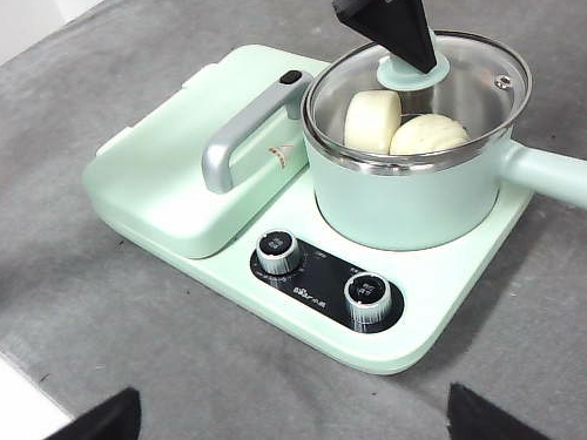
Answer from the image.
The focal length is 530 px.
To line the smooth bun at pixel <372, 120> up horizontally with the straight side handle at pixel <566, 177> in the image, which way should it slide, left or right?
Answer:
right
With pixel x growing to the right, is the gripper's x-coordinate larger or smaller than the smooth bun at pixel <372, 120>'s in the camera image?
Answer:
smaller
Sweeping your eyes left to right across the picture, which one do you see second, the ribbed bun at pixel <431, 134> or the straight side handle at pixel <566, 177>?
Answer:
the straight side handle
